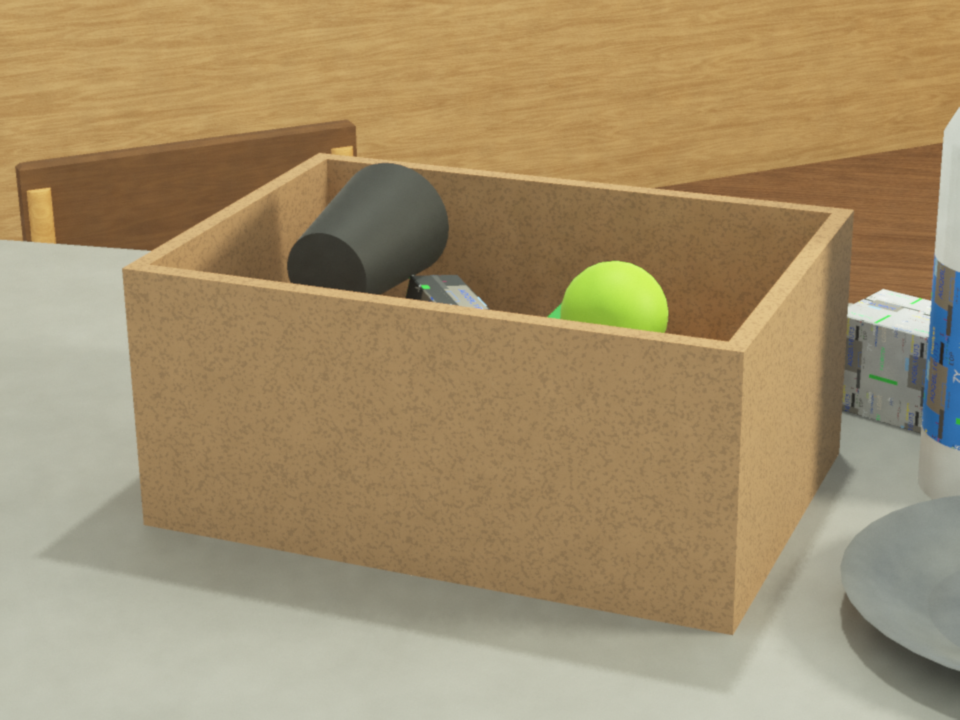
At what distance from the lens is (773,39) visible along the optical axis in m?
5.08

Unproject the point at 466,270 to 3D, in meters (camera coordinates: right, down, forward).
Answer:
(-0.009, -0.062, 1.384)

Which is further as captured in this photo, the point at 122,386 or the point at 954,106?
the point at 954,106

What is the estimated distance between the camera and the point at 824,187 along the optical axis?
505.8 centimetres

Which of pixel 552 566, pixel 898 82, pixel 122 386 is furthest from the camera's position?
pixel 898 82

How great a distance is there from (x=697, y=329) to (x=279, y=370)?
31.0 centimetres

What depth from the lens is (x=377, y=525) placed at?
1181 millimetres

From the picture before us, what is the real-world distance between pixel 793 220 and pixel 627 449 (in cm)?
25.7

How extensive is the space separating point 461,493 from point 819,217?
30.6 centimetres

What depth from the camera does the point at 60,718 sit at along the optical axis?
3.425ft

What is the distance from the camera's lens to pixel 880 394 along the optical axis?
1375mm

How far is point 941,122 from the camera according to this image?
5.40 metres

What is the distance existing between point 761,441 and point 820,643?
0.12m

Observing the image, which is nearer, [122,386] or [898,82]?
[122,386]

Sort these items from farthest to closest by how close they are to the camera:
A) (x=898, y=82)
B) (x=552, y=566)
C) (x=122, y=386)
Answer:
(x=898, y=82)
(x=122, y=386)
(x=552, y=566)

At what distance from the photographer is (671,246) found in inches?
51.88

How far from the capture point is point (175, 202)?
2.42m

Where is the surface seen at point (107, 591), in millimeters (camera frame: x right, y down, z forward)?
(-218, 136, 1171)

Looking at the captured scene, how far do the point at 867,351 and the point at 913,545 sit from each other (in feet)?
0.73

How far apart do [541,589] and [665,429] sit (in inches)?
5.26

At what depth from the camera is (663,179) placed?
5.08 m

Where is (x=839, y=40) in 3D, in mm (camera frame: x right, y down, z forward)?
(928, -825, 5164)

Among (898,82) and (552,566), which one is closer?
(552,566)
